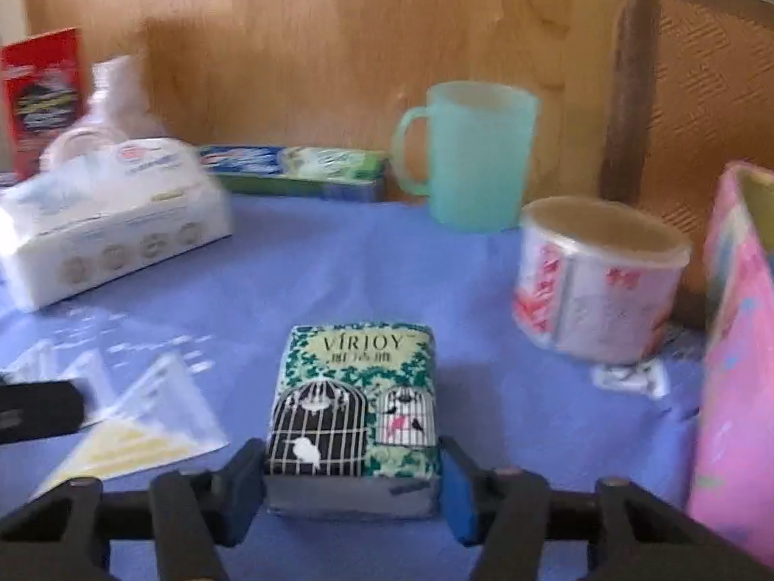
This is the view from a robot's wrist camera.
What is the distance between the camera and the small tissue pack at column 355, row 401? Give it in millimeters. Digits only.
142
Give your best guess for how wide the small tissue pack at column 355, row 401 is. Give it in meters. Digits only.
0.046
